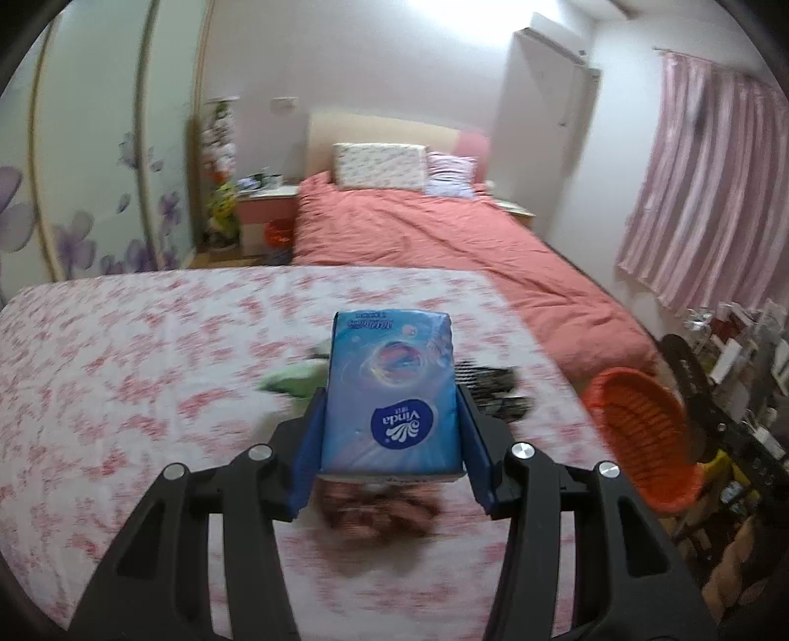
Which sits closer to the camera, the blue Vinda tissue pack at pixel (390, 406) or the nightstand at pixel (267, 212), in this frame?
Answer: the blue Vinda tissue pack
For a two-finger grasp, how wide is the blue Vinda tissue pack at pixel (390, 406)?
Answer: 4.7 cm
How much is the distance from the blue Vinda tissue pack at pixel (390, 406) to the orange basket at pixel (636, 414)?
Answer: 59.3 cm
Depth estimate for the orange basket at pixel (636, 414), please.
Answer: 42.8 cm
